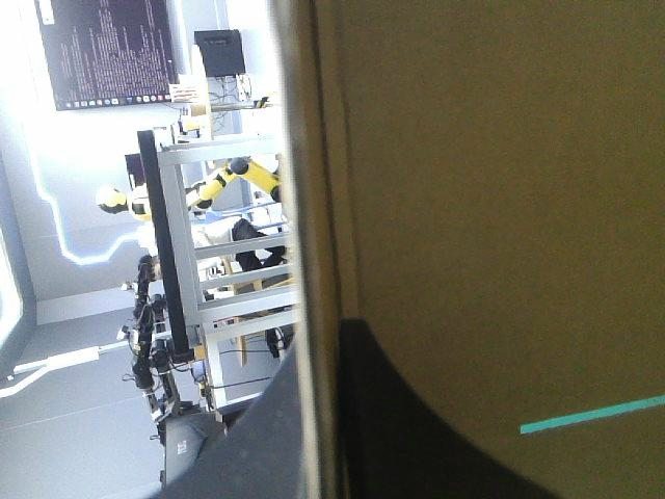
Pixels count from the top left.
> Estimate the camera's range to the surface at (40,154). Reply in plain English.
The surface at (40,154) lies at roughly 156.0 in from the camera.
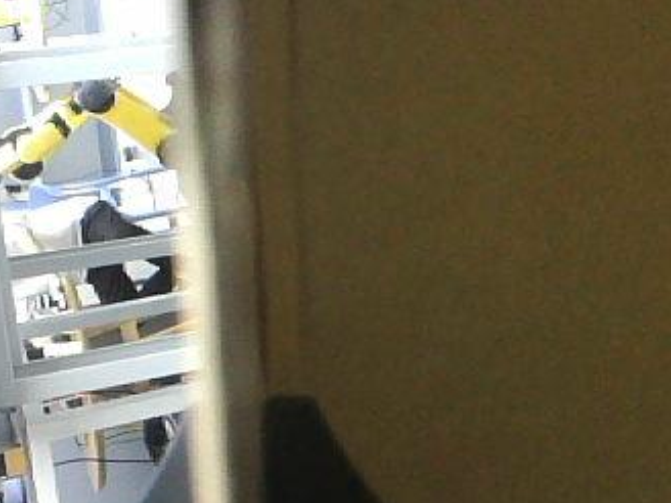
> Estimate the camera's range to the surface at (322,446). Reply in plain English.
The surface at (322,446) lies at roughly 4.1 in from the camera.
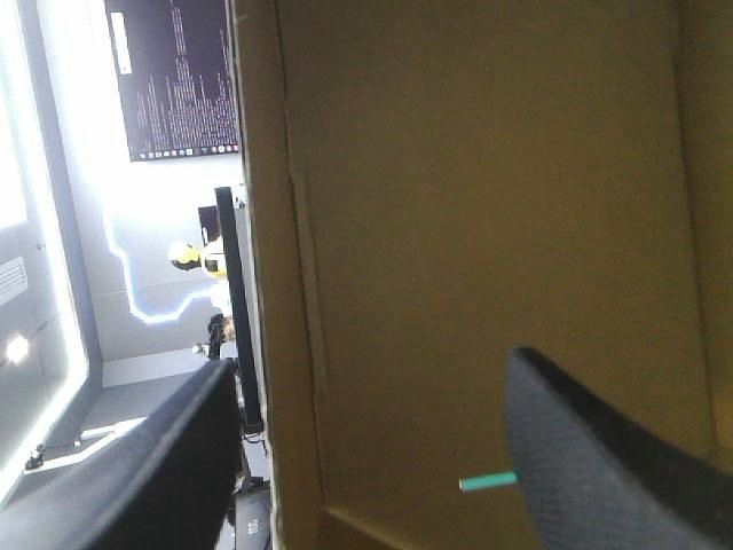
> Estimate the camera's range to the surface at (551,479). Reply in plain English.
The surface at (551,479) lies at roughly 3.7 in from the camera.
